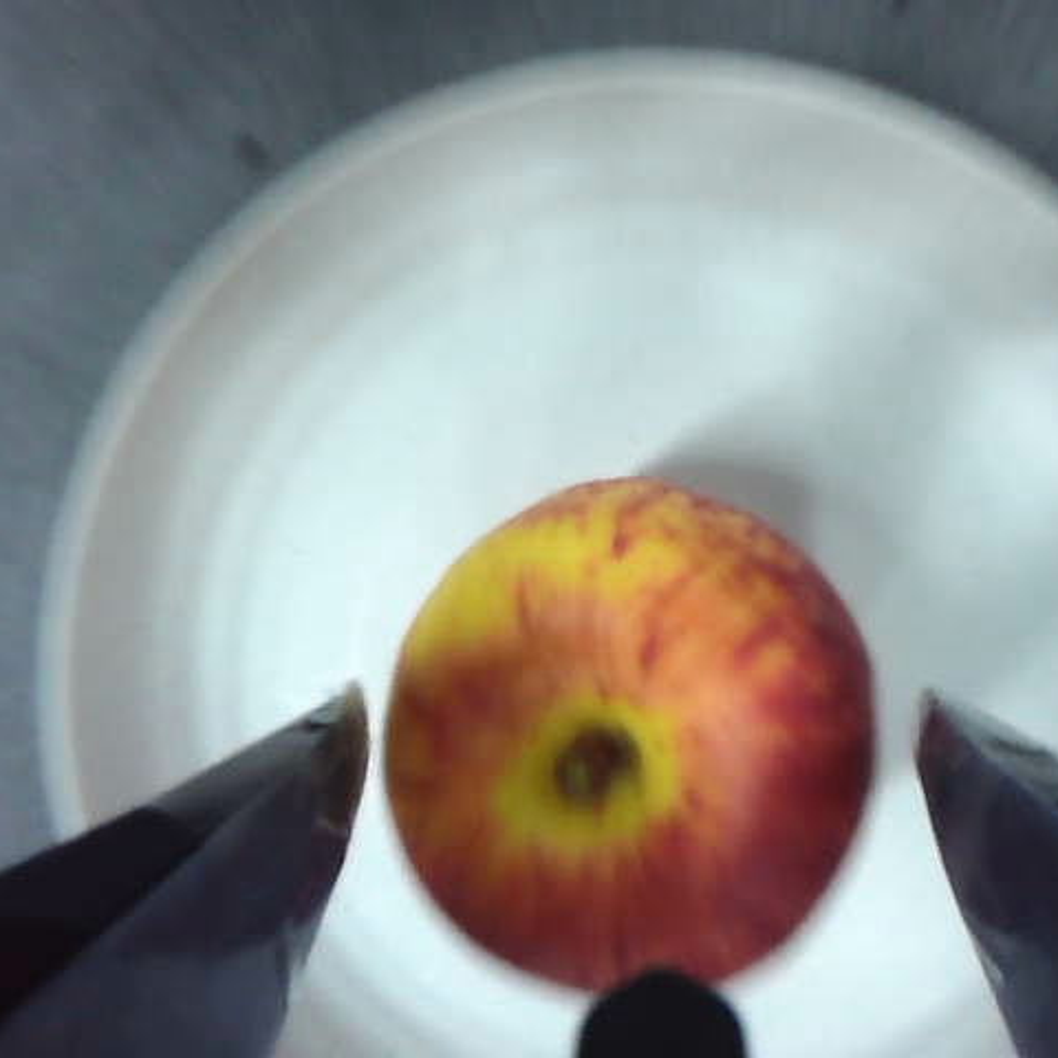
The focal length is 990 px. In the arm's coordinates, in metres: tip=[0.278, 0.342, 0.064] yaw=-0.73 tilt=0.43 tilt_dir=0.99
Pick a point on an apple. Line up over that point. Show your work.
Apple: pixel (629, 737)
Where the gripper would land: (645, 717)
Offset right in the picture ≈ -0.001 m
Offset up in the picture ≈ -0.001 m
Picture right, in the arm's axes = (cos(yaw), sin(yaw)) = (cos(-0.73), sin(-0.73)) = (0.745, -0.667)
Picture up, in the arm's axes = (-sin(yaw), cos(yaw)) = (0.667, 0.745)
Move = offset right × picture right + offset up × picture up = -0.001 × (0.745, -0.667) + (-0.001) × (0.667, 0.745) = (-0.001, 0.000) m
Goal = tip + move = (0.278, 0.342) + (-0.001, 0.000) = (0.277, 0.342) m
Distance to move = √((-0.001)² + 0.000²) = 0.001 m
Already lined up (within 0.02 m)? 0.001 < 0.02, so yes
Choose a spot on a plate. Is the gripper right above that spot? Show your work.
Plate: pixel (807, 329)
Where the gripper would land: (645, 717)
Offset right in the picture ≈ 0.025 m
Offset up in the picture ≈ 0.063 m
Picture right, in the arm's axes = (cos(yaw), sin(yaw)) = (cos(-0.73), sin(-0.73)) = (0.745, -0.667)
Picture up, in the arm's axes = (-sin(yaw), cos(yaw)) = (0.667, 0.745)
Move = offset right × picture right + offset up × picture up = 0.025 × (0.745, -0.667) + 0.063 × (0.667, 0.745) = (0.061, 0.030) m
Goal = tip + move = (0.278, 0.342) + (0.061, 0.030) = (0.339, 0.372) m
Distance to move = √(0.061² + 0.030²) = 0.068 m
Lined up (within 0.02 m)? 0.068 ≥ 0.02, so no
